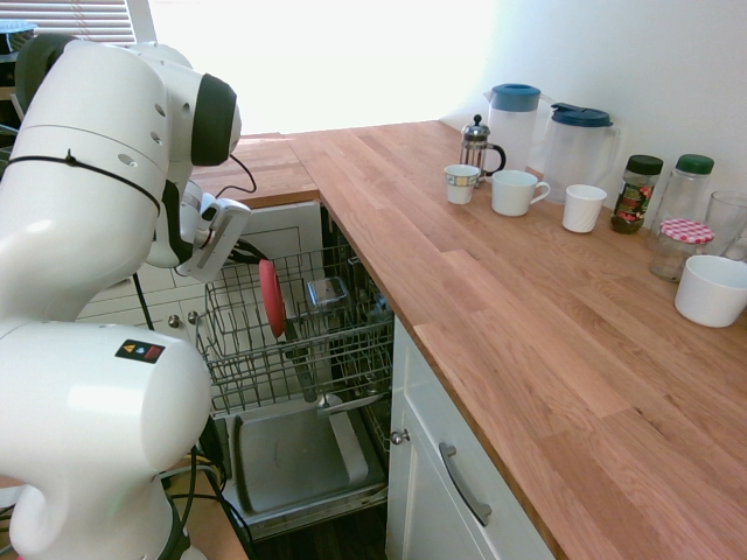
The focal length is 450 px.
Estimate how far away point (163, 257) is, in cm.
81.0
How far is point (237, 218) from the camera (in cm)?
100.9
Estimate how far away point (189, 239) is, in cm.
84.2
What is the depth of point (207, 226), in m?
0.962
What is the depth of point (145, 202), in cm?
68.8
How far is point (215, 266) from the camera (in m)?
1.039
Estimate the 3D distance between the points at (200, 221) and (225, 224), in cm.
6.4
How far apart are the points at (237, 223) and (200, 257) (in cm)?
11.3
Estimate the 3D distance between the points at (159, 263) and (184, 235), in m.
0.068
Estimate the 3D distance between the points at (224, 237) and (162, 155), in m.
0.371
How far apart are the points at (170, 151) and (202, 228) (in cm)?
31.0
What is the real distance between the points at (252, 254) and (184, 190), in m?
0.269
